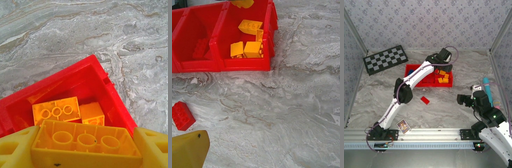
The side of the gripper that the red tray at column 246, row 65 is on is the left.
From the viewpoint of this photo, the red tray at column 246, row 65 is 29.6 centimeters away.
